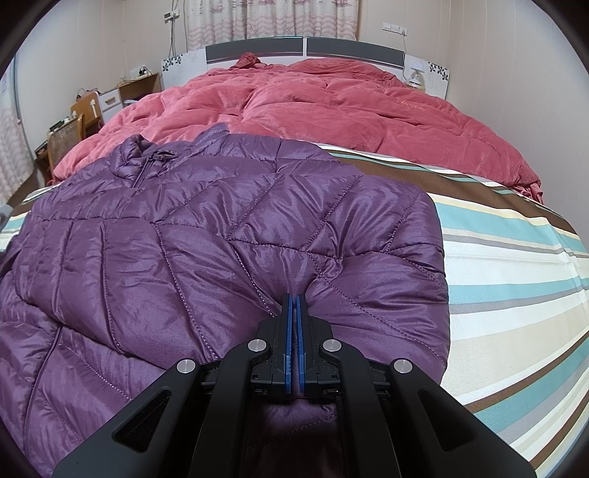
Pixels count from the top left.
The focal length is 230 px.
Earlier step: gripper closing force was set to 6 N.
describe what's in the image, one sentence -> A black gripper with blue-edged fingers reaches for a purple quilted jacket laid on a striped bedspread, with a rumpled red duvet and a headboard behind it.
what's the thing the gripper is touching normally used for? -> It's a jacket, worn to keep warm in cold weather.
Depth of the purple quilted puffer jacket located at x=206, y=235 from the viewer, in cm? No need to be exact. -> 13 centimetres
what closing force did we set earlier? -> 6 N
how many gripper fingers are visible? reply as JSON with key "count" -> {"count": 2}
